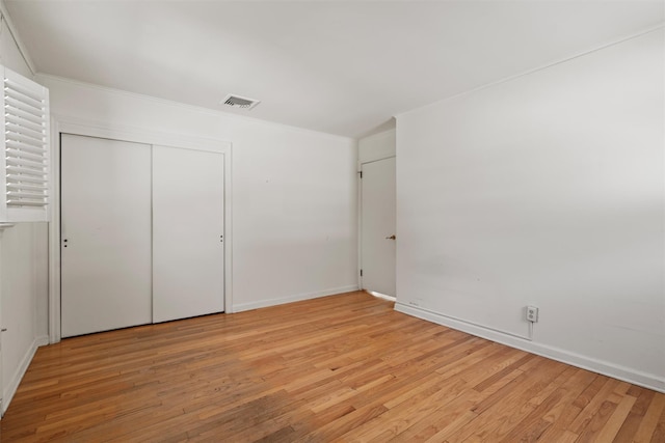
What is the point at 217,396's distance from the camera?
6.72 feet

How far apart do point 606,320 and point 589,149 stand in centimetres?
133

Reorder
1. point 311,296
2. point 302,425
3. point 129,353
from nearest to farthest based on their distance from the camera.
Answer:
point 302,425 < point 129,353 < point 311,296

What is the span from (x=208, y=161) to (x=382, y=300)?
3032 millimetres

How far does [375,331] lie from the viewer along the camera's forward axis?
3.24m

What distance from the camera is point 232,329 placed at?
131 inches

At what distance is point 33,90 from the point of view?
1.85m

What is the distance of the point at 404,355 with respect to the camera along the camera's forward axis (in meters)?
2.67

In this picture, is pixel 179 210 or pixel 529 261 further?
pixel 179 210

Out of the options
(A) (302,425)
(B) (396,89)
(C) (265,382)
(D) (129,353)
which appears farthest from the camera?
(B) (396,89)

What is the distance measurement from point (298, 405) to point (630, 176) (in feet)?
9.36

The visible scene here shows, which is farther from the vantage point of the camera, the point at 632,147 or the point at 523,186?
the point at 523,186

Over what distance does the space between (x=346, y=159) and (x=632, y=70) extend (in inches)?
133

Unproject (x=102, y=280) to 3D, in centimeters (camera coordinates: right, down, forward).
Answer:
(-235, 60, 315)

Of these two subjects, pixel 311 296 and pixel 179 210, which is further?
pixel 311 296

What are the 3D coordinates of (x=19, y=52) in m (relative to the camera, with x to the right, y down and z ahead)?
(-2.37, -1.28, 2.33)

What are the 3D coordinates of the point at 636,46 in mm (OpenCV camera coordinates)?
(2225, -1286, 2258)

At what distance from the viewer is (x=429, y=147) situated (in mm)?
3635

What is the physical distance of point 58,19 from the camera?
2.06m

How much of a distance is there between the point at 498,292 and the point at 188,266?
3.38 metres

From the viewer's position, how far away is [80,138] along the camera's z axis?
3061 mm

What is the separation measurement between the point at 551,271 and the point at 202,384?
9.64ft

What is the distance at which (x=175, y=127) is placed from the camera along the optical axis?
3.55 metres
